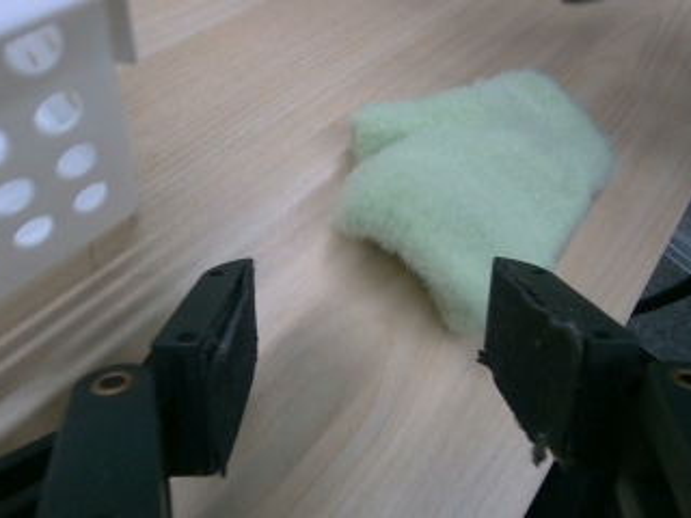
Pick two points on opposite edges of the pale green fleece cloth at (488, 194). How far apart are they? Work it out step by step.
Real size ≈ 7.5 cm
Edges: (389, 104), (558, 257)
Size in pixels = √((558 - 389)² + (257 - 104)²) = 228 px
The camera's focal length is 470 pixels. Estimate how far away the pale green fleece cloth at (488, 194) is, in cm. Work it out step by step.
Distance = focal length · real size / size in pixels = 470 · 7.5 / 228 = 15.5 cm
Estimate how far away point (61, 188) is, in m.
0.105
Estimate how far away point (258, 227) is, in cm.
14.8
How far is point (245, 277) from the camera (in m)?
0.094
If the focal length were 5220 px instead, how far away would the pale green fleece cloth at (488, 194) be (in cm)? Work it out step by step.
Distance = focal length · real size / size in pixels = 5220 · 7.5 / 228 = 171.7 cm
